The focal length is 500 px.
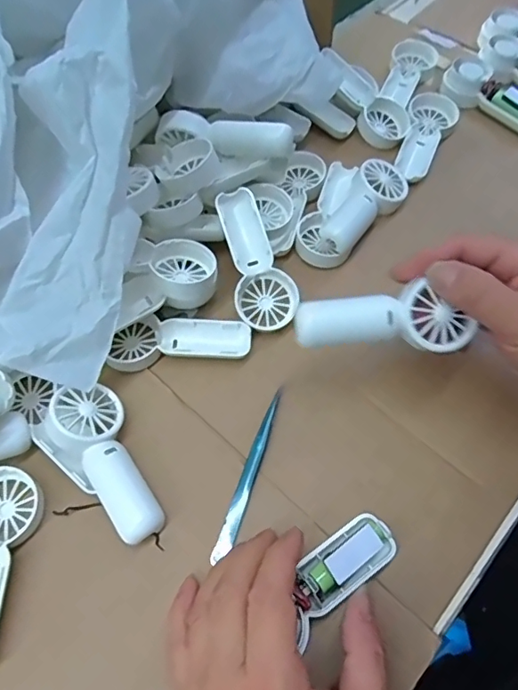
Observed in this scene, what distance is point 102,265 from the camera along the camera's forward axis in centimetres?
30.4

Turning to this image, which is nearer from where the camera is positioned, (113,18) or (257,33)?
(113,18)

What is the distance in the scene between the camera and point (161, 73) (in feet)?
1.159

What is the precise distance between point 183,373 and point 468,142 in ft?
1.209

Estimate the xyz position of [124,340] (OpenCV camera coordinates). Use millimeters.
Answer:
(-103, -4, 381)

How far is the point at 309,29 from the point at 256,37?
1.62 inches

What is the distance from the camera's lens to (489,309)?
286 mm

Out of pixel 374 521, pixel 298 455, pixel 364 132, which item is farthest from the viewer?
pixel 364 132

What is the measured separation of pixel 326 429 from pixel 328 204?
0.664 feet

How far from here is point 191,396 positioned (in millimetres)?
362

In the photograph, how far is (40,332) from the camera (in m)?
0.316

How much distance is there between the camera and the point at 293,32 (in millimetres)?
384

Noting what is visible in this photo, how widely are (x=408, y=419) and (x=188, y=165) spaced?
0.848ft

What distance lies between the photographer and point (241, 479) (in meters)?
0.329

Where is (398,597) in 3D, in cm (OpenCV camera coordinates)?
(8.3, 15.1, 29.9)

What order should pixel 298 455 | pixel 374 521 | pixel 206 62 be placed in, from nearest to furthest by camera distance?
pixel 374 521 → pixel 298 455 → pixel 206 62

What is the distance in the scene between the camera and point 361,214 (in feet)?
1.341

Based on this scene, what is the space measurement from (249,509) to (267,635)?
0.305ft

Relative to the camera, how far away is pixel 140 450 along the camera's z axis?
0.344 meters

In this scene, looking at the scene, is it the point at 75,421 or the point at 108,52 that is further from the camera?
the point at 75,421

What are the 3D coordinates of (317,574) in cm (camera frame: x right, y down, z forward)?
(3.3, 13.1, 28.5)

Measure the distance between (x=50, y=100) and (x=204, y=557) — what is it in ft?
0.923

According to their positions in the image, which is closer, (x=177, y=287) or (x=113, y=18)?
(x=113, y=18)
